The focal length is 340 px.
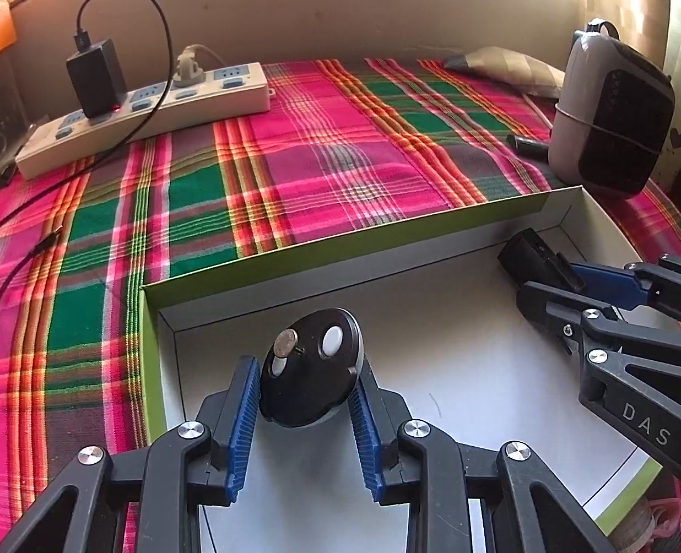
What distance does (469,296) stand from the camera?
0.16 meters

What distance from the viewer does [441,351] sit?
0.456 ft

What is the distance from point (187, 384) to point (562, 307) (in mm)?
162

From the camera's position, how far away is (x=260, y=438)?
11.3 cm

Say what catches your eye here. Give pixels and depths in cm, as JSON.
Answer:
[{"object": "box", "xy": [346, 248], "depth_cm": 13.4}, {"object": "round black disc", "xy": [310, 368], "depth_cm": 10.0}]

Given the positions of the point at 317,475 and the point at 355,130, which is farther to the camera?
the point at 355,130

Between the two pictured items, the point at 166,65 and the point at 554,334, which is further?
the point at 166,65

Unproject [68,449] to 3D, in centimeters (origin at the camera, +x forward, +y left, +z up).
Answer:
(9.7, 11.5, -7.6)

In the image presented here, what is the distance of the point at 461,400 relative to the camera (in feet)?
0.41

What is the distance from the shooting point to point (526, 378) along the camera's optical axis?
0.13 metres

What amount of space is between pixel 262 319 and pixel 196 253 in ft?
0.18

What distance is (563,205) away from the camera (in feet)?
0.56

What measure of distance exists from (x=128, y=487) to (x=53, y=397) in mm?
100

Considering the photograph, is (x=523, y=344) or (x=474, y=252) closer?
(x=523, y=344)

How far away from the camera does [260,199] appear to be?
0.620 ft

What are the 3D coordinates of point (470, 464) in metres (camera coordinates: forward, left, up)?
(0.069, -0.033, -0.045)

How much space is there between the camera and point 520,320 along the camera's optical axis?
150 mm

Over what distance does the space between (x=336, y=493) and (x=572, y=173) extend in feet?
0.87
